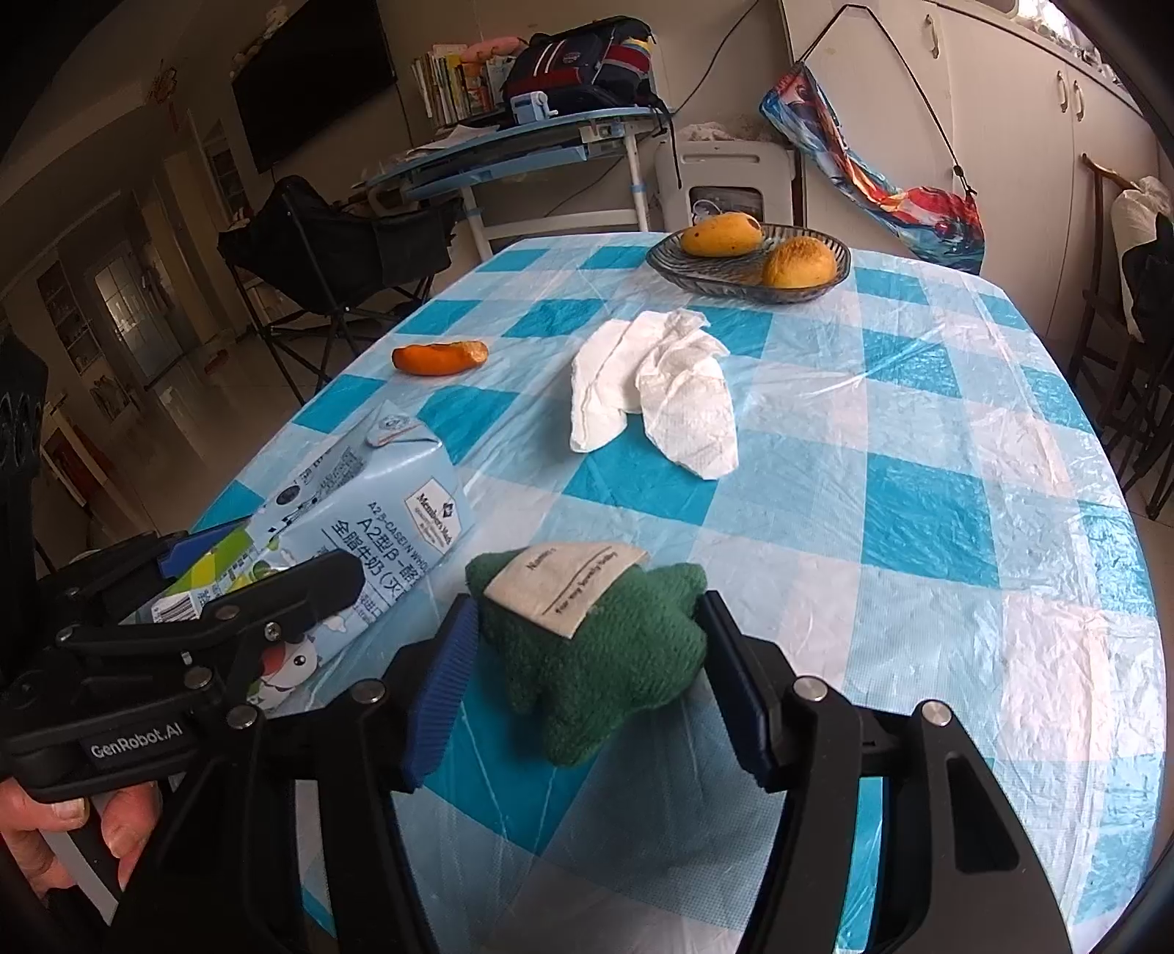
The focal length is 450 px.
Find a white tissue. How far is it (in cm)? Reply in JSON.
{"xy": [654, 365], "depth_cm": 20.0}
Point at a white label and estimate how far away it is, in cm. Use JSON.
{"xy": [548, 584], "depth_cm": 11.0}
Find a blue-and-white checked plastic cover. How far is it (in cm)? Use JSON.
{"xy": [923, 525], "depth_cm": 12.3}
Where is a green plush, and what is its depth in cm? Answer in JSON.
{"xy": [637, 650], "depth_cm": 9.2}
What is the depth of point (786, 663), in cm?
8.2
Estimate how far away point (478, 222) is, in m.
1.292
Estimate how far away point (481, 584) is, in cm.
11.7
